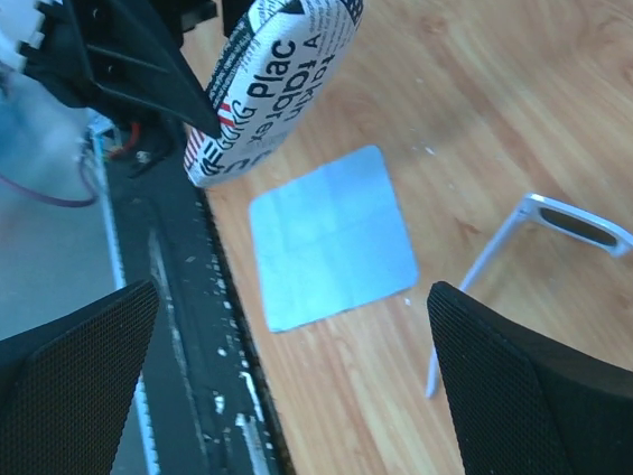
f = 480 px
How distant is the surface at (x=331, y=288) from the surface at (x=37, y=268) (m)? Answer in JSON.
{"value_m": 0.42}
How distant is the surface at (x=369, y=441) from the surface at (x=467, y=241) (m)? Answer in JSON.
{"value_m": 0.16}
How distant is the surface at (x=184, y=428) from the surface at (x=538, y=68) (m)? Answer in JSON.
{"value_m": 0.42}
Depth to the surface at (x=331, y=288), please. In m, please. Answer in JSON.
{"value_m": 0.40}
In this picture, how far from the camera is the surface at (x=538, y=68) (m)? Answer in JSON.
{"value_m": 0.37}
